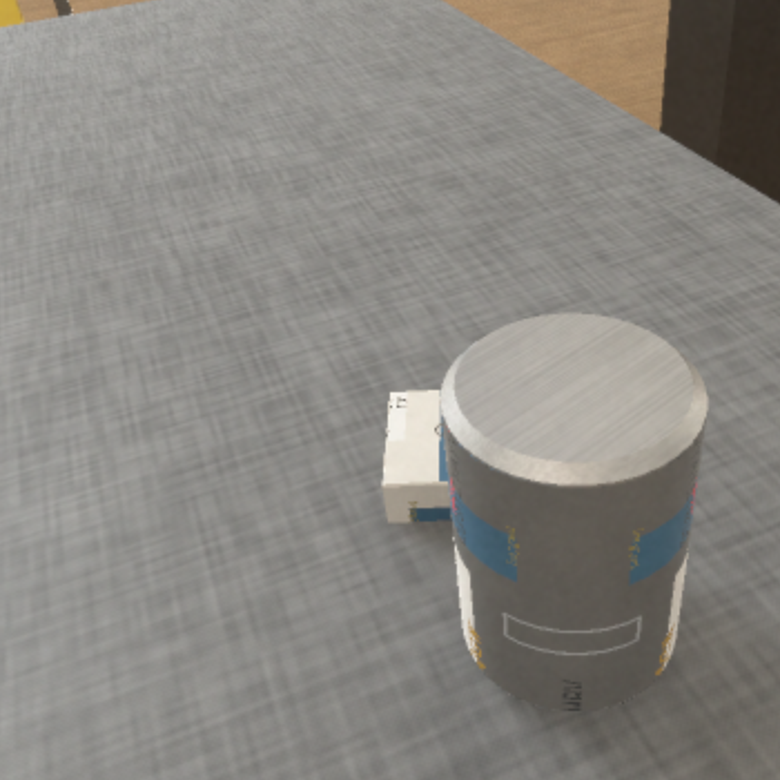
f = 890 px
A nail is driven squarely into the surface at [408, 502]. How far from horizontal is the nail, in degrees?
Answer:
0 deg
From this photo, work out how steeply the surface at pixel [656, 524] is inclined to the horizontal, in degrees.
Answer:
90 deg
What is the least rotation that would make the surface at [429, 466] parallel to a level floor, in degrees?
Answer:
0 deg
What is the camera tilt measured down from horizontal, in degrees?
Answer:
39 deg
